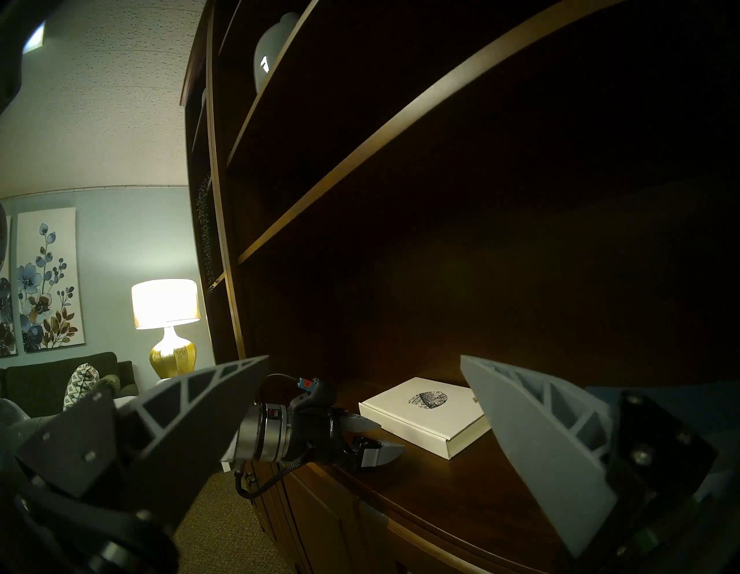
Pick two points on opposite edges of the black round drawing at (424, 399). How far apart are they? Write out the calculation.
Physical size ≈ 7.1 cm
Edges: (408, 401), (446, 398)
Size in pixels = √((446 − 408)² + (401 − 398)²) = 38 px
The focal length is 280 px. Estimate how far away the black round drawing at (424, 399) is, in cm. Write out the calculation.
Distance = focal length × physical size / size in pixels = 280 × 7.1 / 38 = 52.3 cm
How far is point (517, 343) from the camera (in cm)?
45.5
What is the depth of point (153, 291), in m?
1.755
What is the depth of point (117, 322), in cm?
227.0
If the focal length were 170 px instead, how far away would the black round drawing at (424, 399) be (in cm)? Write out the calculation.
Distance = focal length × physical size / size in pixels = 170 × 7.1 / 38 = 31.8 cm
